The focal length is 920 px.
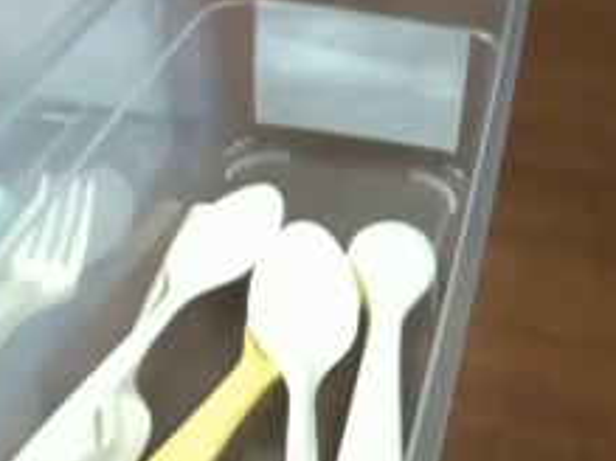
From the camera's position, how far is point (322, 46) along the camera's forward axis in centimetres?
38.4

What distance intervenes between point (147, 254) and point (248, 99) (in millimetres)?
89

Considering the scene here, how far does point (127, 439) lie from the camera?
271 mm

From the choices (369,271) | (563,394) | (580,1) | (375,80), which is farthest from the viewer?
(580,1)

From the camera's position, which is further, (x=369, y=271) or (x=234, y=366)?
(x=369, y=271)

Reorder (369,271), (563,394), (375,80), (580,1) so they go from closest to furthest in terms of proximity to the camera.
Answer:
(563,394) → (369,271) → (375,80) → (580,1)

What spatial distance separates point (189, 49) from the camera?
384 mm

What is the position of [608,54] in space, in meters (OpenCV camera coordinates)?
(0.164, -0.095, 0.490)

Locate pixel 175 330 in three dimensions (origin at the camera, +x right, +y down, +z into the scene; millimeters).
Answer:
(-45, 35, 321)

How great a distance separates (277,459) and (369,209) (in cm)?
13.5

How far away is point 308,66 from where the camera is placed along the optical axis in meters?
0.39

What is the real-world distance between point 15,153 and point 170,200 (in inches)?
3.34

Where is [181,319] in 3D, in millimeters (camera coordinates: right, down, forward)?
(-43, 31, 324)

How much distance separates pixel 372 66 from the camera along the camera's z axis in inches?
15.08

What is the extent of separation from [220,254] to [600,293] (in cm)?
14.4

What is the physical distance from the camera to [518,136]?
1.405ft

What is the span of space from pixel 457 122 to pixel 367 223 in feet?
0.20

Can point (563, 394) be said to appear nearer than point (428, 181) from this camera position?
Yes

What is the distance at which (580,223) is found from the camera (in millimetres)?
375

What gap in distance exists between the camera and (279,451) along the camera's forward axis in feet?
0.92

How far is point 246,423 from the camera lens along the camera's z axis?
290mm

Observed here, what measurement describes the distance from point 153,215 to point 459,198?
0.13m

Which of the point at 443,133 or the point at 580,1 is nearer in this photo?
the point at 443,133
